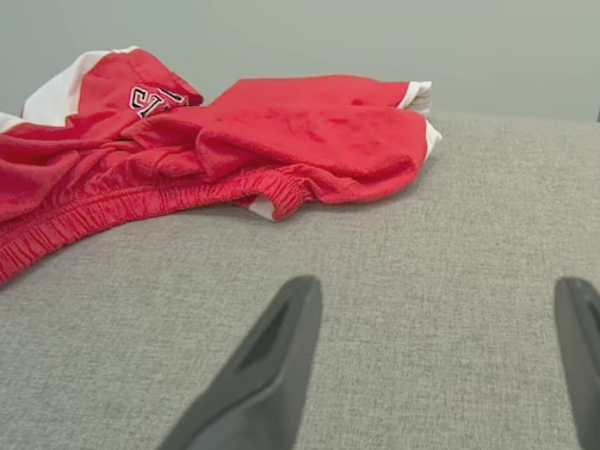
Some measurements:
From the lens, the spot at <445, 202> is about 12.7 inches away.
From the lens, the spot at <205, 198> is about 12.9 inches away.
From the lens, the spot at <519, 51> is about 28.3 inches away.
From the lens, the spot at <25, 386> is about 9.7 inches away.
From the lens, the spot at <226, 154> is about 12.8 inches away.
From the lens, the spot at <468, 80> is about 29.7 inches away.
